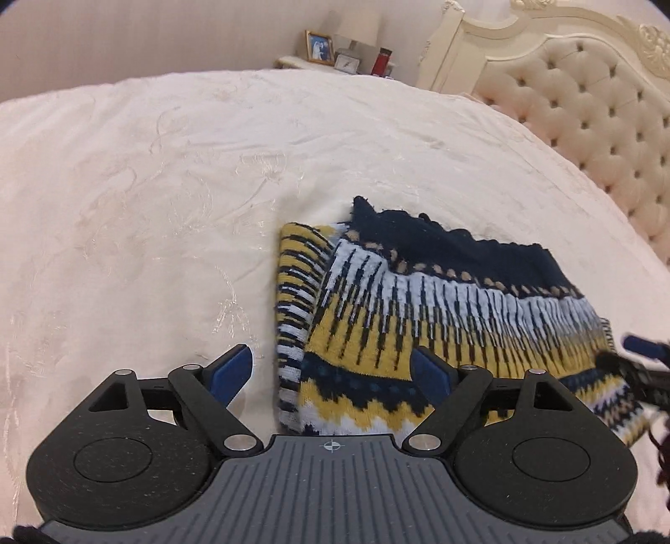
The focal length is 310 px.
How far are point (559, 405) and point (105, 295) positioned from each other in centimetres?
21.7

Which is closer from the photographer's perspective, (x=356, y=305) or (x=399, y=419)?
(x=399, y=419)

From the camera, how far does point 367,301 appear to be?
0.646 feet

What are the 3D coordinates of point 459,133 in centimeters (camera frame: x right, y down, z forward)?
(30.3, -34.7, 62.7)

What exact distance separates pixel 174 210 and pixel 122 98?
0.25m

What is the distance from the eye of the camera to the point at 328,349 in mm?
167

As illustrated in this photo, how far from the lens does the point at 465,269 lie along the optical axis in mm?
262

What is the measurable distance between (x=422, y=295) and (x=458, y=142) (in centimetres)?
50.1

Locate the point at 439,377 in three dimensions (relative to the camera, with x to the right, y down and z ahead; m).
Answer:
(0.040, 0.035, 0.104)

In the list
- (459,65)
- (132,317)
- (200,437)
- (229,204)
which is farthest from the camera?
(459,65)

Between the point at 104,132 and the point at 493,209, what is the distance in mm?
509

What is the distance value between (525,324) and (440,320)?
113 millimetres

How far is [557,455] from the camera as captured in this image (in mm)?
47

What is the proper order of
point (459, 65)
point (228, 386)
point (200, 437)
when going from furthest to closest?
point (459, 65)
point (228, 386)
point (200, 437)

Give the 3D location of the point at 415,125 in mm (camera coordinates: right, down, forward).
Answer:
(165, -301, 530)

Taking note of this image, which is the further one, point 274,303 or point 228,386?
point 274,303

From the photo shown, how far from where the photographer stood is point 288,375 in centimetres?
15.6

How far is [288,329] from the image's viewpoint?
0.17m

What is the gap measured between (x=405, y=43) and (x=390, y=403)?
1.51 meters

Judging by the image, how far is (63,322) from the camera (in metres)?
0.12

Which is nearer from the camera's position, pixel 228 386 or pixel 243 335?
pixel 228 386

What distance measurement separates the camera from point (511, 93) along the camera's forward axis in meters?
0.90

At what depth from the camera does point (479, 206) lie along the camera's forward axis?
38.9cm
